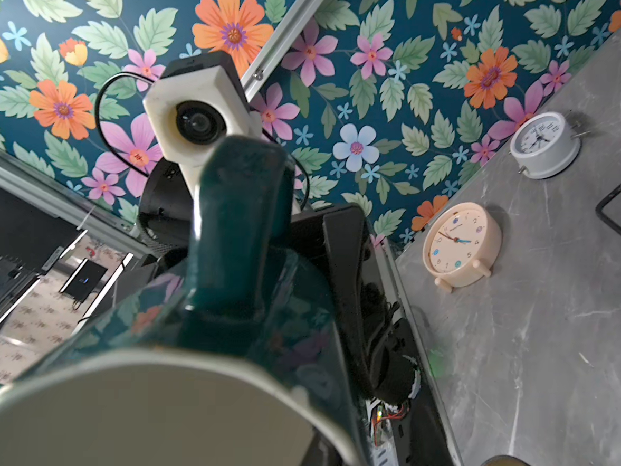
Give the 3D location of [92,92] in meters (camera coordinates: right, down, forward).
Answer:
(-0.337, -0.211, 0.628)

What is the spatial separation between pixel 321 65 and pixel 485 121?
32.3 cm

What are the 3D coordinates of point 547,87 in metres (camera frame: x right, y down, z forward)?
(0.448, -0.259, 0.595)

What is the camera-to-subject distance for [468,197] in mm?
593

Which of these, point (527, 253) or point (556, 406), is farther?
point (527, 253)

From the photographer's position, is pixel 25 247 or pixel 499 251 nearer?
pixel 499 251

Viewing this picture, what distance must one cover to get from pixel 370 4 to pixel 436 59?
0.466 ft

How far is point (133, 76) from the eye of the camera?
60.3 cm

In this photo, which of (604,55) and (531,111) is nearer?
(604,55)

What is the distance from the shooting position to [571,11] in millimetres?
533

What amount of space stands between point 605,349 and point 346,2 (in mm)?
561

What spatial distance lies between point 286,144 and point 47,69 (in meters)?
0.367

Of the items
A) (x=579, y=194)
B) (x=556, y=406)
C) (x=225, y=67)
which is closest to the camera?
(x=225, y=67)

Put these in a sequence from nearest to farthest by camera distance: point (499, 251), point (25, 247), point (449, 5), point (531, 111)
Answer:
point (499, 251), point (449, 5), point (531, 111), point (25, 247)

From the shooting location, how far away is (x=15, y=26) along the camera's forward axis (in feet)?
1.929

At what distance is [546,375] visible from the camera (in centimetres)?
34.5

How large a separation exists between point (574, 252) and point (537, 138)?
17.4cm

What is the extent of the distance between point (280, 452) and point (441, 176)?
0.677m

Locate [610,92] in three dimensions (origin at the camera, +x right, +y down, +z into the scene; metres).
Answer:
(0.431, -0.191, 0.438)

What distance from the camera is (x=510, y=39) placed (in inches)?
22.08

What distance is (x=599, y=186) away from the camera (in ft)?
1.279

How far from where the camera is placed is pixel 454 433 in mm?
408

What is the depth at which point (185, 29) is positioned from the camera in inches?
22.79
